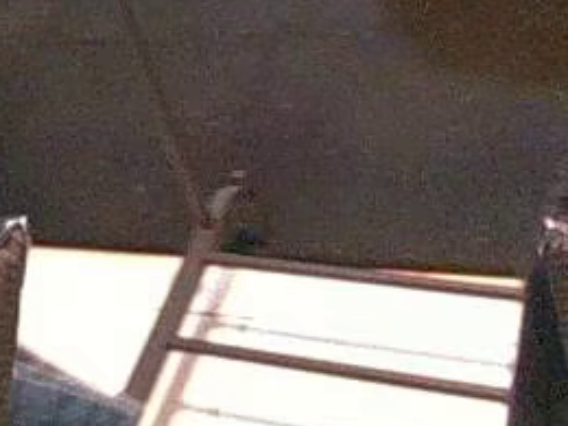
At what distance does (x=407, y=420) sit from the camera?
88.5 centimetres

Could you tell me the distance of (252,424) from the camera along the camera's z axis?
91.2 centimetres

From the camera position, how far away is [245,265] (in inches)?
38.20

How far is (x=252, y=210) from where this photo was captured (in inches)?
41.80

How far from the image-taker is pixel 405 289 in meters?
0.984

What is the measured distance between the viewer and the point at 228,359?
90.7cm

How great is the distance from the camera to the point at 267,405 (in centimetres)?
92.1
